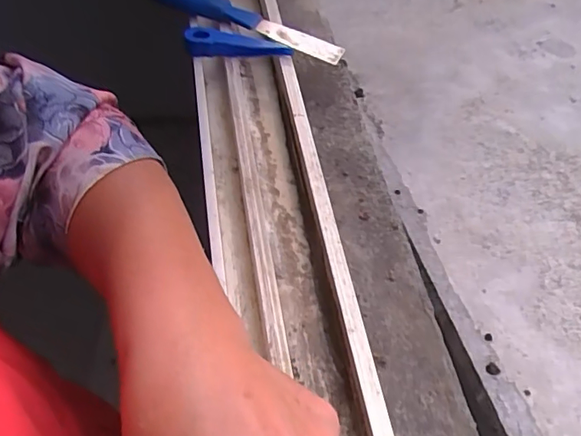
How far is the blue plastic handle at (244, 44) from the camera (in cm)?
42.6
